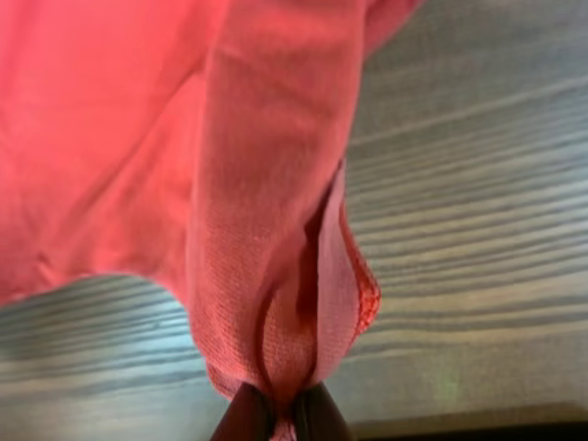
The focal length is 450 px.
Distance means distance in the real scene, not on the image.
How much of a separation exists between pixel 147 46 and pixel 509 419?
324mm

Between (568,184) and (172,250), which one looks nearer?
(568,184)

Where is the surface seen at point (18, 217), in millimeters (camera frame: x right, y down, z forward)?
(-173, -2, 277)

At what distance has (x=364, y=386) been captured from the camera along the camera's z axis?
31.1 cm

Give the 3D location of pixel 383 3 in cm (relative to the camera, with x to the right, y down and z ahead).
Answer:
(3.9, -9.3, 19.3)

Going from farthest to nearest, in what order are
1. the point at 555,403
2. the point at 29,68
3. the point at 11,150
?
the point at 555,403 → the point at 11,150 → the point at 29,68

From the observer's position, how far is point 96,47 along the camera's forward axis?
8.53 inches

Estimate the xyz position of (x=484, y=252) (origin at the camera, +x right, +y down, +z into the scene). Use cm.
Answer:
(10.5, 1.8, 24.6)

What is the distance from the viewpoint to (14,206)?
0.273 m

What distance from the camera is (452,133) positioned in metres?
0.219

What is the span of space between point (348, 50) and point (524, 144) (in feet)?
0.327

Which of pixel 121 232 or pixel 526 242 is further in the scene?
pixel 121 232

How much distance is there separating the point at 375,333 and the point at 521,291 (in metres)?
0.090

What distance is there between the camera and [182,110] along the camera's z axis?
218 mm

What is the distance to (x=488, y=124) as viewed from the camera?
8.42 inches

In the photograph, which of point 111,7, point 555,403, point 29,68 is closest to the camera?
point 111,7

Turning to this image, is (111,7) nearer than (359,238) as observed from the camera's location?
Yes

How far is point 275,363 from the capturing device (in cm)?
9.1

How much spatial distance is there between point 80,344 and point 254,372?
0.990ft

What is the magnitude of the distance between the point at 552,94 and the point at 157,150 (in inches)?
7.60

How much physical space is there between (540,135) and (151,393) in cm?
32.7

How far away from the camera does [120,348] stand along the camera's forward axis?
0.334 m

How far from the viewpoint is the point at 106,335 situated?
0.330 metres
